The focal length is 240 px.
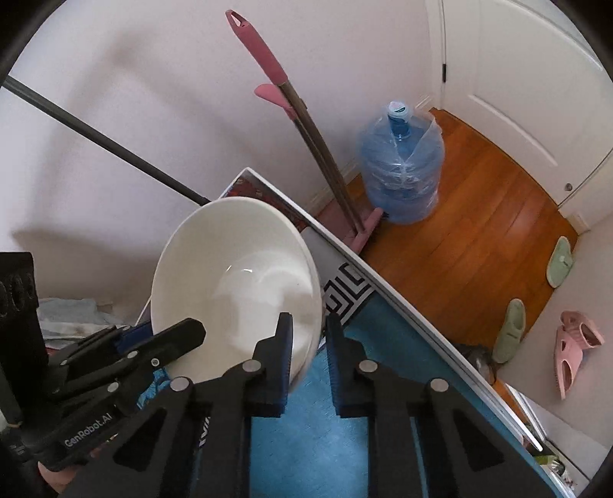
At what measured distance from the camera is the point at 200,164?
0.53m

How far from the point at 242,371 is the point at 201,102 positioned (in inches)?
22.01

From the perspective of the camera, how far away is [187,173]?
0.53m

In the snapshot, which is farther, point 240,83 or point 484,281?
point 484,281

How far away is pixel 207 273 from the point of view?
0.534 feet

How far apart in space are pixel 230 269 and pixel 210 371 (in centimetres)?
7.5

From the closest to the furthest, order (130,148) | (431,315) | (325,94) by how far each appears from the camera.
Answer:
(130,148), (325,94), (431,315)

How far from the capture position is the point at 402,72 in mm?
613

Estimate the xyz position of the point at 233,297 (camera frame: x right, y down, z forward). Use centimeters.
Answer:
(-5.1, 2.5, 16.3)

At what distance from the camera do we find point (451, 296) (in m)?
0.70

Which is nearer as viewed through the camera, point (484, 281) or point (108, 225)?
point (108, 225)

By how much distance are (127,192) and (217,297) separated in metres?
0.51

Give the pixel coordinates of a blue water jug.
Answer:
(400, 169)

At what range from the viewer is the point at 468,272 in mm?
693

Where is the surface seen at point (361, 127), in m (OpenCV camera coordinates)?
(0.207, -0.495, 0.742)

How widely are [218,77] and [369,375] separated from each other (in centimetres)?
58.2

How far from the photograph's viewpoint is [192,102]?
0.39 m

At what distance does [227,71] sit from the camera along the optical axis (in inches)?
14.71
